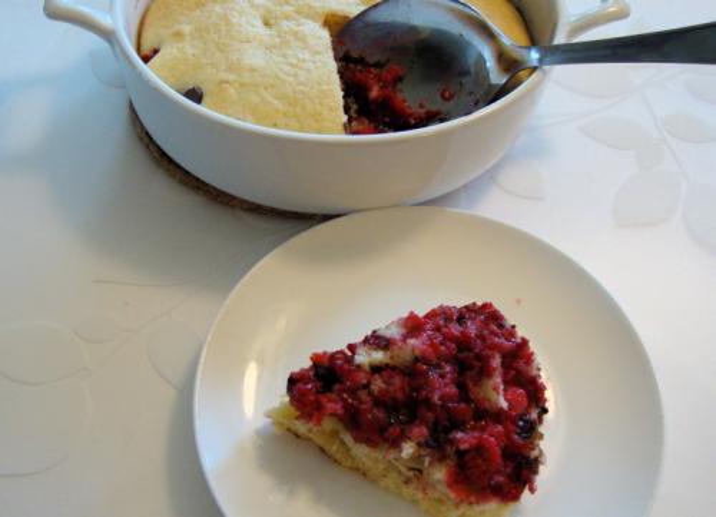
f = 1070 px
Tell me the distance from the camera to the spot at pixel (235, 47). Report lengths in m. Roughly is fine. Number only.
0.49
Between the spot at pixel (566, 146) and the spot at pixel (116, 378), what's closest to the camera?
spot at pixel (116, 378)
camera to the cork trivet distance pls
Report lengths in m. Roughly is fine. Number only.
0.51
